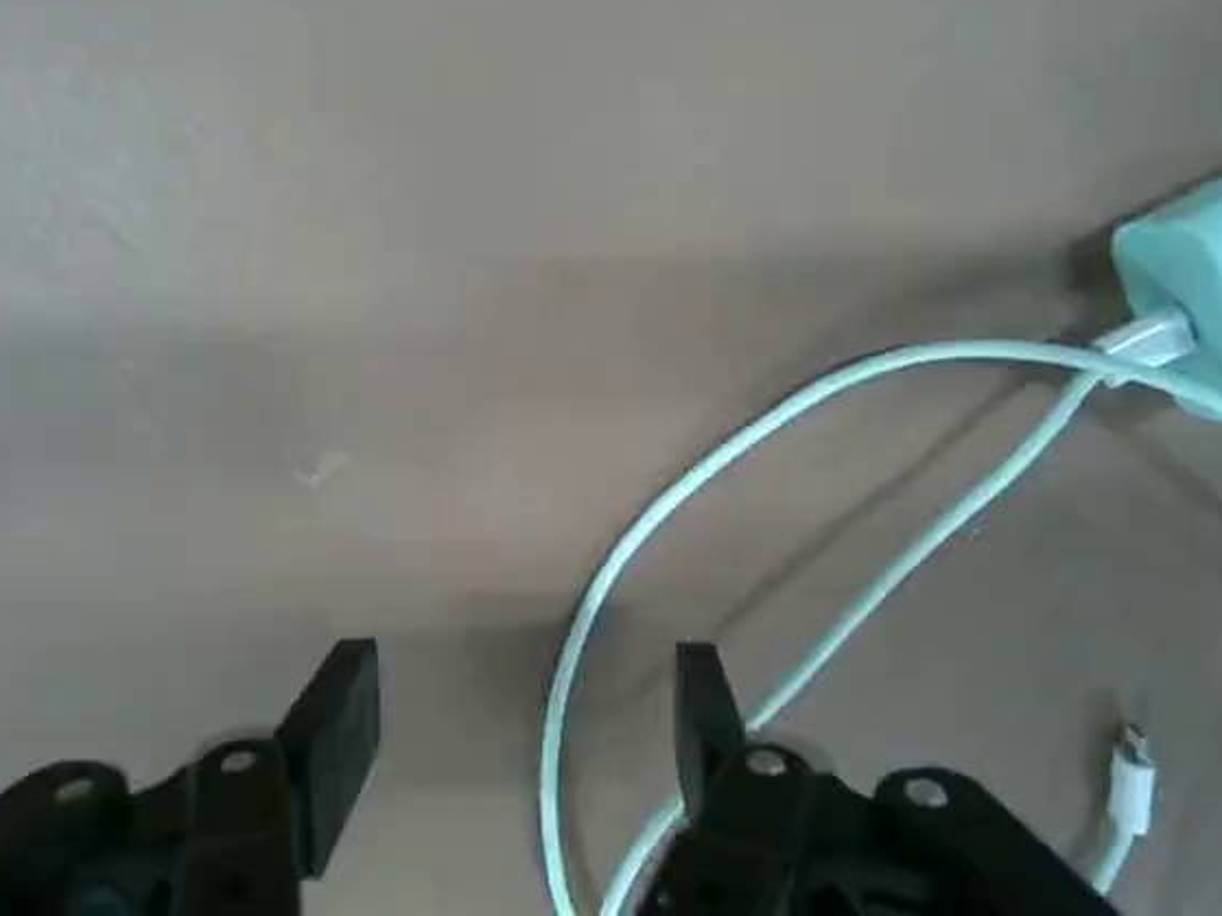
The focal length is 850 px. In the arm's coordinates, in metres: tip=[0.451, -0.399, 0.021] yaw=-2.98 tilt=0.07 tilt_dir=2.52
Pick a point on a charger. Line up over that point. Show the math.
Charger: at (1205, 285)
Where the gripper would land: (531, 615)
Error right in the picture ≈ 0.123 m
Error up in the picture ≈ 0.070 m
Picture right, in the arm's axes = (cos(yaw), sin(yaw)) = (cos(-2.98), sin(-2.98)) = (-0.987, -0.161)
Picture up, in the arm's axes = (-sin(yaw), cos(yaw)) = (0.161, -0.987)
Move = error right × picture right + error up × picture up = 0.123 × (-0.987, -0.161) + 0.070 × (0.161, -0.987) = (-0.110, -0.089) m
New position = tip + move = (0.451, -0.399) + (-0.110, -0.089) = (0.341, -0.488) m
Length of the move = √((-0.110)² + (-0.089)²) = 0.141 m
Lined up before the move (within 0.02 m)? 0.141 ≥ 0.02, so no
